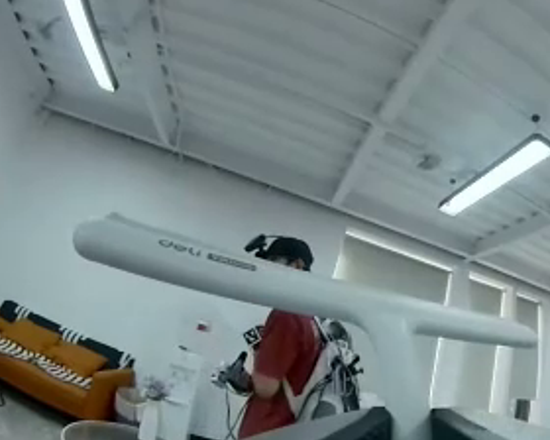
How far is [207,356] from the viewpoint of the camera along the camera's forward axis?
2.884 meters

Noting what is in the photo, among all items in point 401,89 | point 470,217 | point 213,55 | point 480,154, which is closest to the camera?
point 401,89

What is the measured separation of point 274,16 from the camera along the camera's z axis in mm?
1846

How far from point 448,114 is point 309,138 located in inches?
51.31

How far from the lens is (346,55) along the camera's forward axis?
1.868 meters

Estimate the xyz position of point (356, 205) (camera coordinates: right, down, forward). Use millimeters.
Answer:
(904, -183, 3346)

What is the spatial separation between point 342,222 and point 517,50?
2587 millimetres

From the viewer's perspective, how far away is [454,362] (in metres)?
2.990

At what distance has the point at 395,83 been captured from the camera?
6.107ft

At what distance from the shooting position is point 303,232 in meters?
3.421

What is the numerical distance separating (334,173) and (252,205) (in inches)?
38.46

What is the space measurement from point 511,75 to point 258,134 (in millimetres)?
2290

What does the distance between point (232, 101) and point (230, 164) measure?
2.674 feet

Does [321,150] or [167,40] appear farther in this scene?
[321,150]

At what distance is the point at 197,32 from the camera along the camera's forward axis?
220.7cm

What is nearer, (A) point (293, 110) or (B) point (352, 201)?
(A) point (293, 110)

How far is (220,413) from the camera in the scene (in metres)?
2.677

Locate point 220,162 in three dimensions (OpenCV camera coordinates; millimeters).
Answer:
(-594, -623, 3457)

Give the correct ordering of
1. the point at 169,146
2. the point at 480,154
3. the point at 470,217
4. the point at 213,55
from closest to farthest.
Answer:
the point at 480,154
the point at 213,55
the point at 470,217
the point at 169,146

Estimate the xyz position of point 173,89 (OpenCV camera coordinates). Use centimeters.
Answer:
(-99.4, -120.0, 290.7)

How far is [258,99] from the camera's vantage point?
2614mm

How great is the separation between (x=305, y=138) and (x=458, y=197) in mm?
1502
